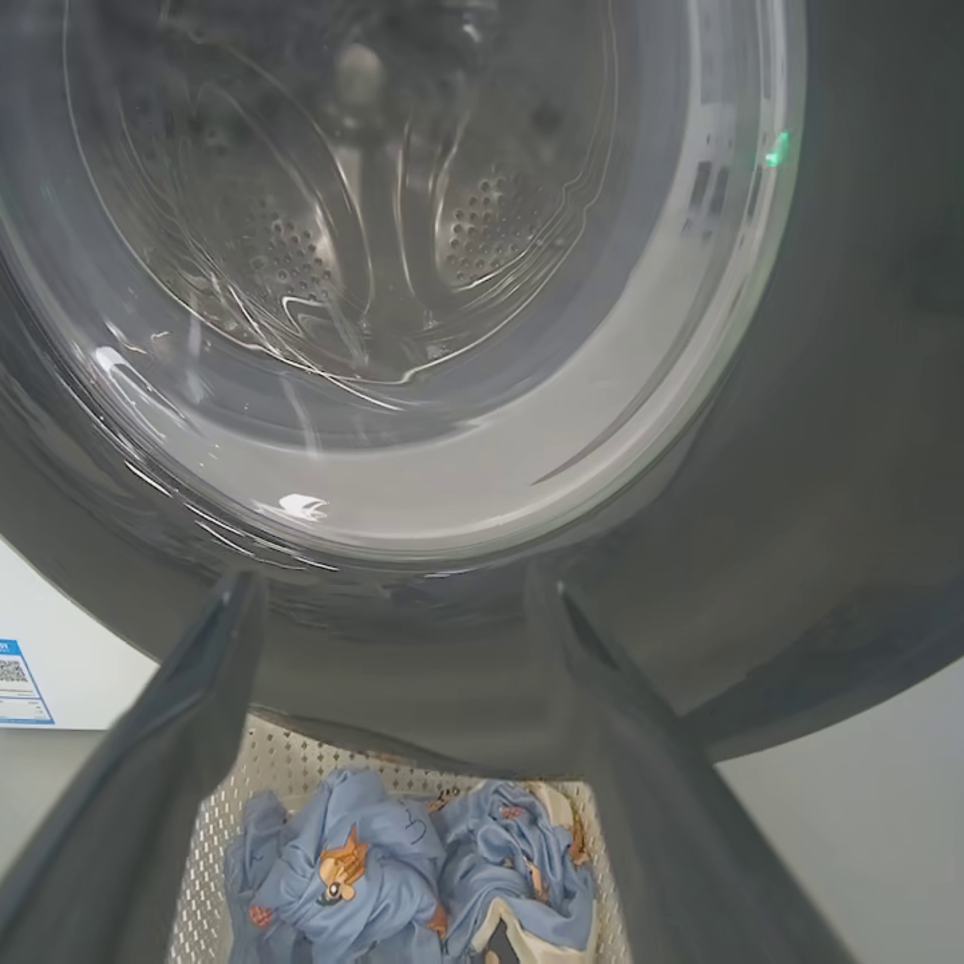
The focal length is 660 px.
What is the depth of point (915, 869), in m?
0.511
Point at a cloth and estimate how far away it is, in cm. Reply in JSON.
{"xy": [334, 868], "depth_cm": 37.3}
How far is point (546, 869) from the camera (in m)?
0.392
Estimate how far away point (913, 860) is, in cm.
51.8
